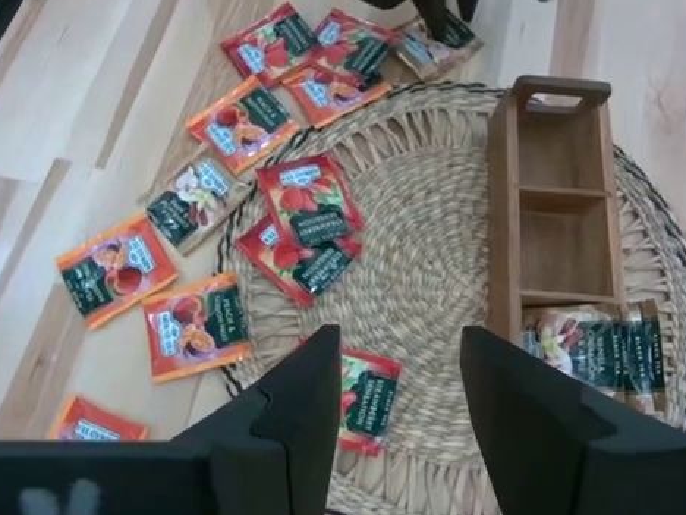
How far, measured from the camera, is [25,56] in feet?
1.412

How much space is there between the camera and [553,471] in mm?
66

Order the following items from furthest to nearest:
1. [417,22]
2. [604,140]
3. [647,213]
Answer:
[417,22] → [647,213] → [604,140]

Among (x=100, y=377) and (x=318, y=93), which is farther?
(x=318, y=93)

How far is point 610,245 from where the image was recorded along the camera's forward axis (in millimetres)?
319

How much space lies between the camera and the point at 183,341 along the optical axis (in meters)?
0.346

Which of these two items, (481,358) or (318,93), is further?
(318,93)

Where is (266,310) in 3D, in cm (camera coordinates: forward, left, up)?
(35.7, 5.7, -3.9)

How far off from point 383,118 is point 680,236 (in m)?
0.263

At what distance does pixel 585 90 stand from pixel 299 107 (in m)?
0.227

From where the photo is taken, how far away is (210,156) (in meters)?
0.395

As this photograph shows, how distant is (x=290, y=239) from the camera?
365mm

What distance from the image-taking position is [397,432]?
330mm

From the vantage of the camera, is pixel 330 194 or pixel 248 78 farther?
pixel 248 78

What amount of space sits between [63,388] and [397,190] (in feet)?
0.952

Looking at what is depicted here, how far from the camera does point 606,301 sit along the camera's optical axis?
1.011 ft

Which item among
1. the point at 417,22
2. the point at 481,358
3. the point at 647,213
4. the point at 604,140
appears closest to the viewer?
the point at 481,358

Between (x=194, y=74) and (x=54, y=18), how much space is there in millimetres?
147

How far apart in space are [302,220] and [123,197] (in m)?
0.150

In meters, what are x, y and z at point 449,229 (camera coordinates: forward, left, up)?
(0.376, -0.085, 0.022)

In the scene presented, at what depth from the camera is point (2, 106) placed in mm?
415

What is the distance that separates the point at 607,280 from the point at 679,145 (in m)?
0.181

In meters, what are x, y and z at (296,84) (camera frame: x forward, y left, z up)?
(0.418, 0.040, 0.152)
